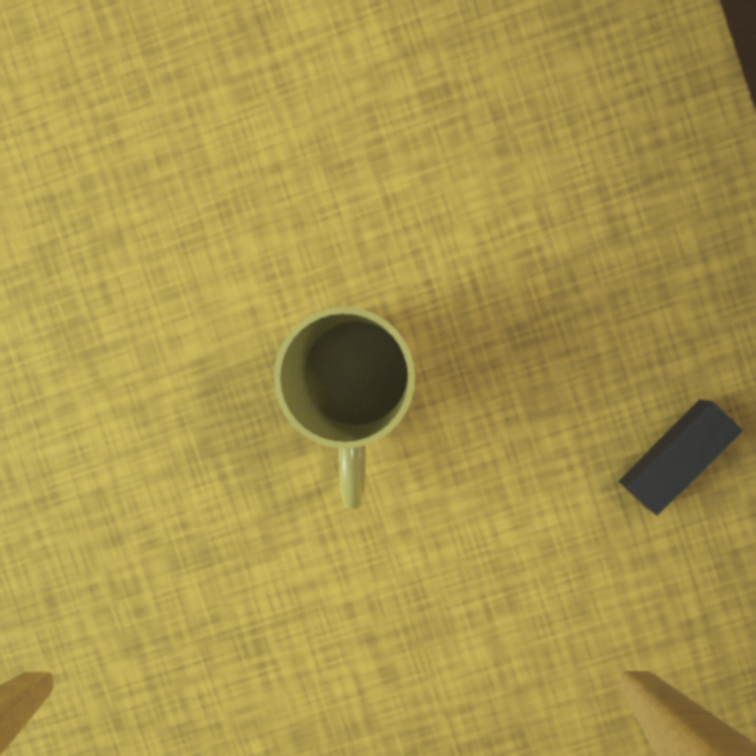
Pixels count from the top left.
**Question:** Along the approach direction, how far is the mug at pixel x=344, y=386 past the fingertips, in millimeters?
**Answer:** 284 mm or so.

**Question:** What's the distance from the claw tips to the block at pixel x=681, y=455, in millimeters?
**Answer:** The block at pixel x=681, y=455 is 315 mm away.

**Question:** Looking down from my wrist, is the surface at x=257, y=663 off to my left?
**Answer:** Yes.

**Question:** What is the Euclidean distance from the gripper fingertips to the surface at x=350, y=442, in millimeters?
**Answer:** Approximately 209 mm.

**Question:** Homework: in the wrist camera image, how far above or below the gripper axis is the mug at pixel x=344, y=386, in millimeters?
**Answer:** Moving 27 mm up aligns it.

